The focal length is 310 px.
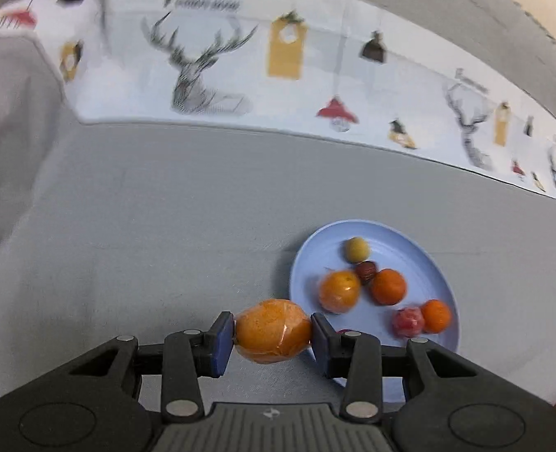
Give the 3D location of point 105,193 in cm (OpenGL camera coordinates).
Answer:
(-19.0, 3.9, -29.8)

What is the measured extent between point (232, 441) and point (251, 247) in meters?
0.260

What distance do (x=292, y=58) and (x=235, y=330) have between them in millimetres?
491

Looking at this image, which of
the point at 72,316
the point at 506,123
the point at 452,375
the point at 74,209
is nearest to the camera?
the point at 452,375

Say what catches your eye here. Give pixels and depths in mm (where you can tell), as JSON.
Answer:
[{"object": "dark red date", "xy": [366, 271], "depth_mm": 300}, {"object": "small orange fruit", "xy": [272, 331], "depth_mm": 131}, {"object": "grey cloth", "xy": [167, 225], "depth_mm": 296}, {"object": "red fruit", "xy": [408, 322], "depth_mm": 266}, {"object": "light blue plate", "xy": [443, 275]}]

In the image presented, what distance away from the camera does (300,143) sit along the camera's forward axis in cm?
44.6

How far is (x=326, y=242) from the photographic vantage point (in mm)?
320

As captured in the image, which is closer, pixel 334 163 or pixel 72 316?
pixel 72 316

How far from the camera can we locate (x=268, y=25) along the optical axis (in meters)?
0.453

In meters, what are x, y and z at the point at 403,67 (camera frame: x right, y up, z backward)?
(0.256, 0.328, -0.530)

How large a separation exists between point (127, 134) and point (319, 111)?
31.4cm

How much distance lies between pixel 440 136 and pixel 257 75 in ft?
1.357

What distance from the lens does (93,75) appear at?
38.6cm

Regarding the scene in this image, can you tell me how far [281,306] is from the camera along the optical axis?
14.0 cm

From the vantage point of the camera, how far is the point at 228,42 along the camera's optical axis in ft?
1.478

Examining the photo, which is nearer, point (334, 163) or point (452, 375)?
point (452, 375)

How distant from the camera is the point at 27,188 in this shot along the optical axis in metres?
0.257

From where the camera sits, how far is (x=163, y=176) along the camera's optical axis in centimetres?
33.6
